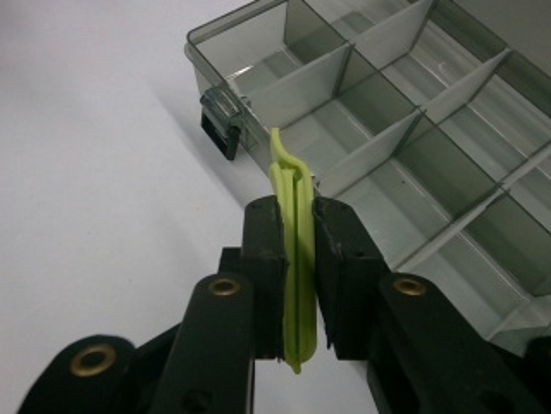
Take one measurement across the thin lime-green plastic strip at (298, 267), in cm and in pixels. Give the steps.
True span ≈ 4.7 cm
Edges: (290, 154), (305, 361)
Span in the image = sqrt((305 - 290)^2 + (361 - 154)^2) = 208 px
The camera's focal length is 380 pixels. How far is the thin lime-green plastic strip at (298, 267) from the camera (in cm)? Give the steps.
Depth = focal length * true span / span in the image = 380 * 4.7 / 208 = 8.6 cm
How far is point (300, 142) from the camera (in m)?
0.206
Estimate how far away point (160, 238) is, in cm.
18.2
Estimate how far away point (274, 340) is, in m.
0.075
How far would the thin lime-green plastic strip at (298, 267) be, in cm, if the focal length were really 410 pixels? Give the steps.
Depth = focal length * true span / span in the image = 410 * 4.7 / 208 = 9.3 cm
